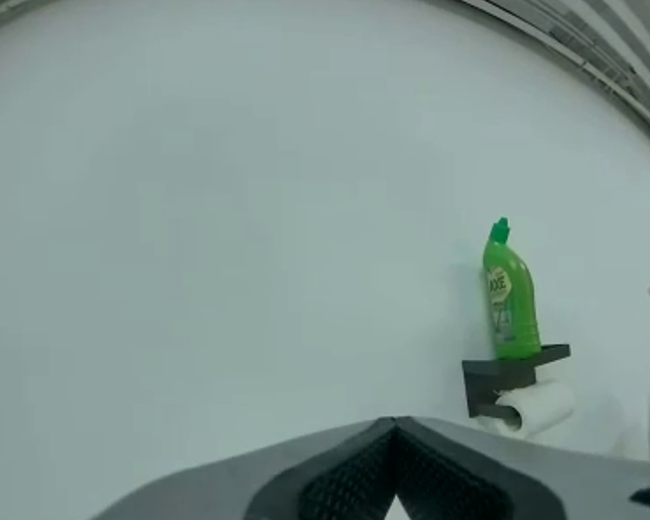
Looking at the point at (385, 408) and the point at (501, 143), what sits nearer the lens is the point at (385, 408).
Looking at the point at (420, 448) and the point at (503, 403), what sits nearer the lens is the point at (420, 448).
Looking at the point at (346, 65) and the point at (491, 339), what sits nearer the lens is the point at (491, 339).
The scene depth at the point at (447, 58) is 64cm.
The real-world distance between the point at (385, 408) and the point at (501, 143) is approximately 66cm.
